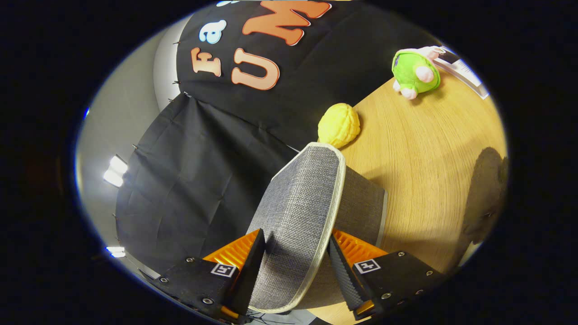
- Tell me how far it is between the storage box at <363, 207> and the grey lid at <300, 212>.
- About 0.114m
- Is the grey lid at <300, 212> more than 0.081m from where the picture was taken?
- Yes
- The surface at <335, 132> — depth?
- About 0.420m
